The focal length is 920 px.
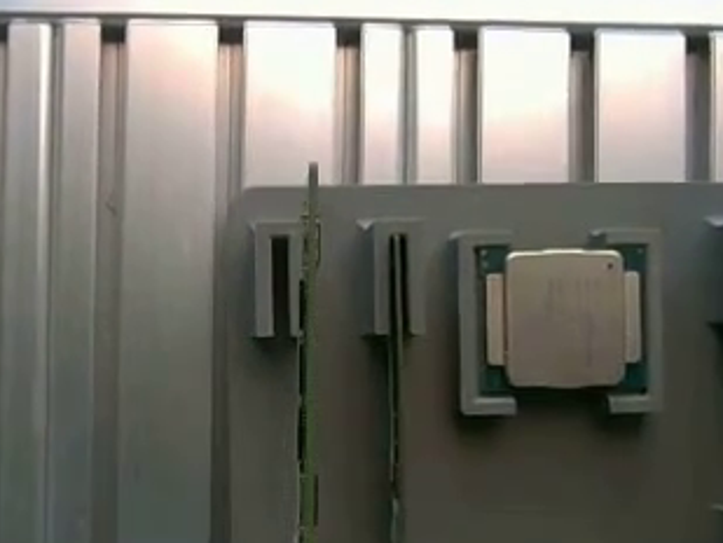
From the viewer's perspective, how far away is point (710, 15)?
33.4cm

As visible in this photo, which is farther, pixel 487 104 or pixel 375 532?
pixel 487 104

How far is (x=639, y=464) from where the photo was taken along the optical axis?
1.020 feet

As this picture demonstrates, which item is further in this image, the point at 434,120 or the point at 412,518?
the point at 434,120

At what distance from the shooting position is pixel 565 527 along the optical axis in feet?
1.01

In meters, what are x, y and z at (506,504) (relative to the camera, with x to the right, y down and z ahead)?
(0.047, 0.076, 0.304)

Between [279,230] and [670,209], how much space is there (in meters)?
0.13

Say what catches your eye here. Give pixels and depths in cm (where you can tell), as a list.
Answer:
- ram (310,457)
- square silver CPU chip (567,321): 29.7 cm

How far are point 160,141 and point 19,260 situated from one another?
6.2 centimetres

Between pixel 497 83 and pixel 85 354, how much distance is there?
0.548 ft

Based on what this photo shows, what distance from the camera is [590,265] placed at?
0.30 meters

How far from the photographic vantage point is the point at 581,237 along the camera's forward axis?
1.030 ft

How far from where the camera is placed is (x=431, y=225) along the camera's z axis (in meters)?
0.31

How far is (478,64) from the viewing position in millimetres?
324

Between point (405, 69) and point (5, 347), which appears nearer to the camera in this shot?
point (5, 347)

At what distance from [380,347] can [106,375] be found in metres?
0.09

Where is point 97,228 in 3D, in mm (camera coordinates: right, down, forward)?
(-89, -15, 305)

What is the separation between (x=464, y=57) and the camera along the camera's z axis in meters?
0.33
